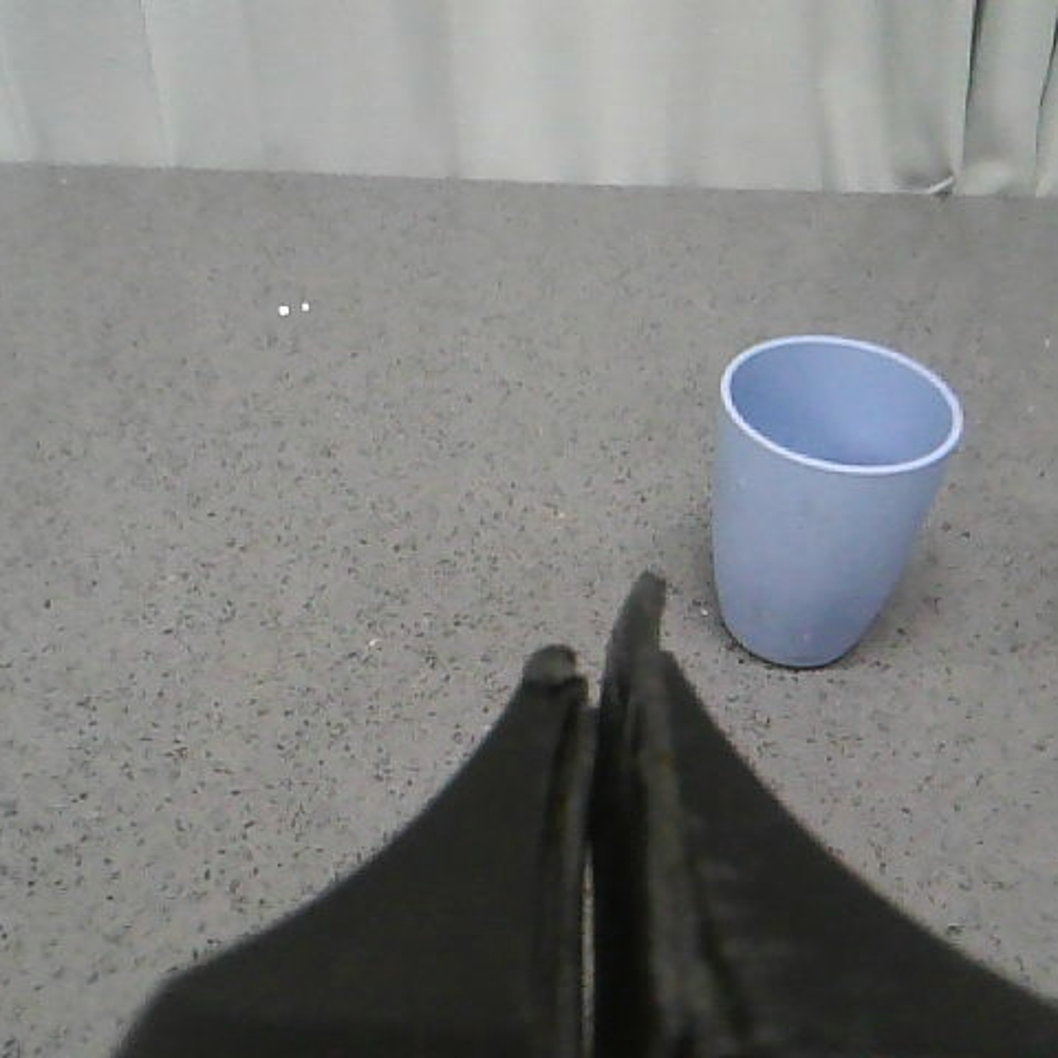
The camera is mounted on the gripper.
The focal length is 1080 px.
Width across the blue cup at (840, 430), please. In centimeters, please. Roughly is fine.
7 centimeters.
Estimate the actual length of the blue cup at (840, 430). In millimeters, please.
117 millimeters.
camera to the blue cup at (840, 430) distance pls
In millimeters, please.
402 millimeters.
